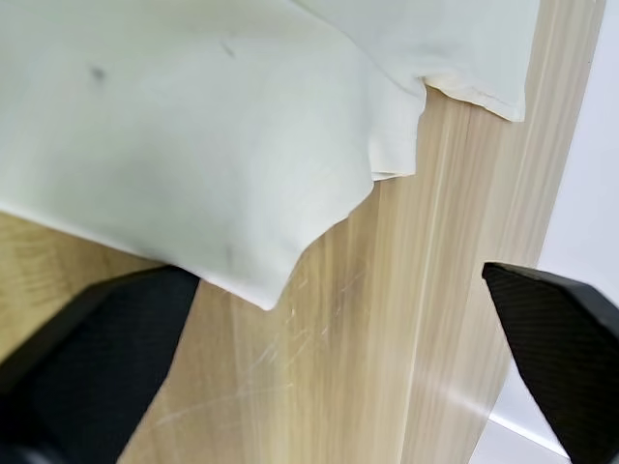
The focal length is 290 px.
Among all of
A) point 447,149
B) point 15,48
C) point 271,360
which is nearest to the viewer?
point 15,48

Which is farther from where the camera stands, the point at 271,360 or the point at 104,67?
the point at 271,360

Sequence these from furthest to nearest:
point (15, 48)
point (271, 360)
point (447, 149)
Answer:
point (447, 149) > point (271, 360) > point (15, 48)

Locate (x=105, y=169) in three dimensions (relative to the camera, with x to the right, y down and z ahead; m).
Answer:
(-0.057, -0.021, 0.081)

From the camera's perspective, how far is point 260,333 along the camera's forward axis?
129 millimetres

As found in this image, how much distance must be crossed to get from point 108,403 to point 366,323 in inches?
6.00

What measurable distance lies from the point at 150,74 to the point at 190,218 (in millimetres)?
42

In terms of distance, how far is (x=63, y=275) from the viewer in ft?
0.266

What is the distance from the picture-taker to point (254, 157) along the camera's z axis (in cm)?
10.8

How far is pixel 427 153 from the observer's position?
19.6 cm

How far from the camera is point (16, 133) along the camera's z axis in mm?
67

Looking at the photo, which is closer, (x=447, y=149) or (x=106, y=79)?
(x=106, y=79)

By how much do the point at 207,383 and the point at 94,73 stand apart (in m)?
0.107

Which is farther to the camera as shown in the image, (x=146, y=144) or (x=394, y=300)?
(x=394, y=300)

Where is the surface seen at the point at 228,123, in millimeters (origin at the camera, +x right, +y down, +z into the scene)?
(-29, -42, 99)

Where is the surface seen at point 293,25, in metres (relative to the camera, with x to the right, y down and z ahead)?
(-0.007, -0.078, 0.103)

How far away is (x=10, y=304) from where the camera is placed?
0.075m

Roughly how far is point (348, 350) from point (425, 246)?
0.330 feet

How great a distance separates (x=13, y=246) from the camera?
72 millimetres

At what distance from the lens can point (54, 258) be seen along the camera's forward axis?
0.079 m

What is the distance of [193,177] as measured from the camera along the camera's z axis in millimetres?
96

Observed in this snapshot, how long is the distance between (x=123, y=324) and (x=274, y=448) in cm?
12.8
